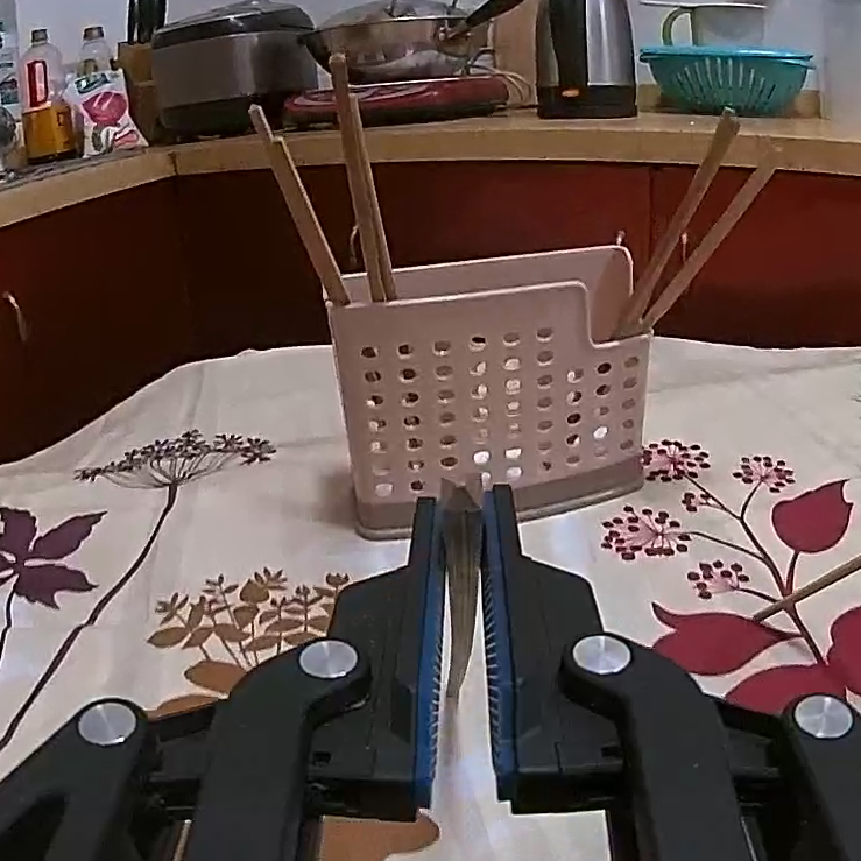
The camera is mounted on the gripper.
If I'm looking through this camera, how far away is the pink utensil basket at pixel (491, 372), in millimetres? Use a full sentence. Seen from the camera, the pink utensil basket at pixel (491, 372) lies at a depth of 391 millimetres.
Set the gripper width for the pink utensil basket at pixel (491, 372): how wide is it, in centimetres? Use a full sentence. The width across the pink utensil basket at pixel (491, 372) works out to 18 centimetres.
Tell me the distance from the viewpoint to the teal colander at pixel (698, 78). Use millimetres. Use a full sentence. Looking through the camera, the teal colander at pixel (698, 78) is about 1017 millimetres away.
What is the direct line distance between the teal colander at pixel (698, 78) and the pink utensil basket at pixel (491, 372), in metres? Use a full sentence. The segment joining the teal colander at pixel (698, 78) and the pink utensil basket at pixel (491, 372) has a length of 0.83 metres.
